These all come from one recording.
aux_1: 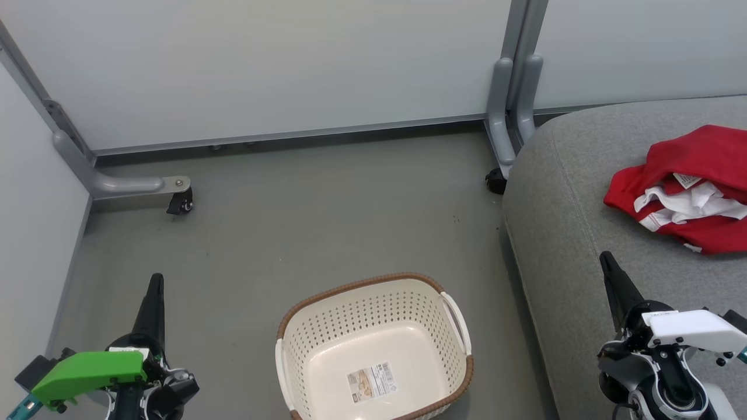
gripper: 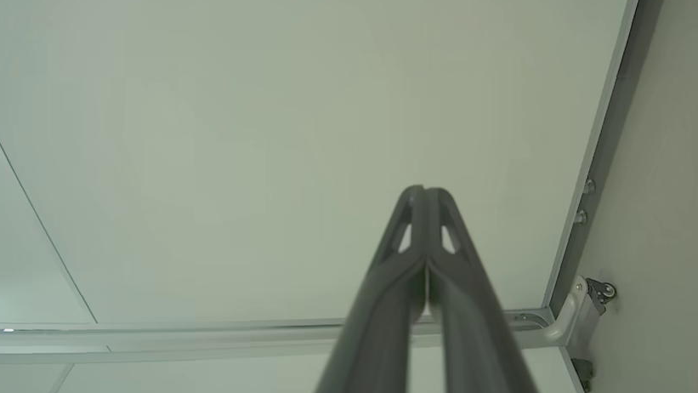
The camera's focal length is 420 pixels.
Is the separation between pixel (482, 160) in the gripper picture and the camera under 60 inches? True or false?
True
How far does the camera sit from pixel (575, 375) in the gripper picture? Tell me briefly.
Around 34.8 inches.
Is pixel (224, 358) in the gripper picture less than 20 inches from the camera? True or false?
False
